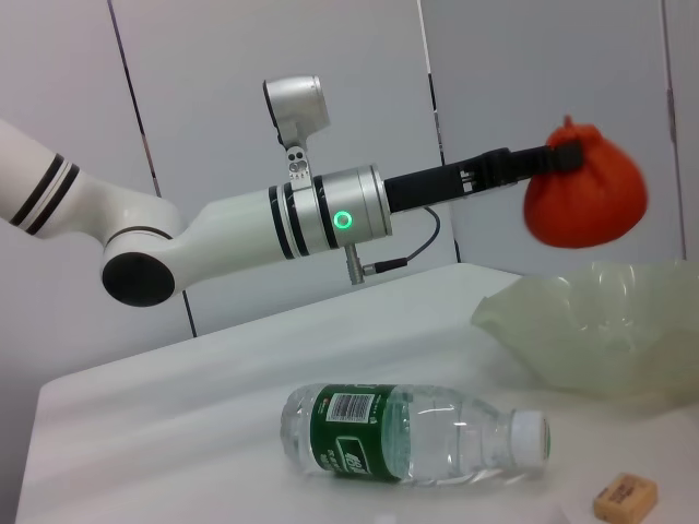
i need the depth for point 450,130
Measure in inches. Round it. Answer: Approx. 37 inches
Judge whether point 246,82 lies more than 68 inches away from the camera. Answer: No
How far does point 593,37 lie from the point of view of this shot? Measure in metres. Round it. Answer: Approx. 0.66 metres
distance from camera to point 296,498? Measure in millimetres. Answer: Approx. 443 millimetres
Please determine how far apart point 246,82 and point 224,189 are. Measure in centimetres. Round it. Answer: Approx. 14 centimetres
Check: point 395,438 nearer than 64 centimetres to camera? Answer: Yes
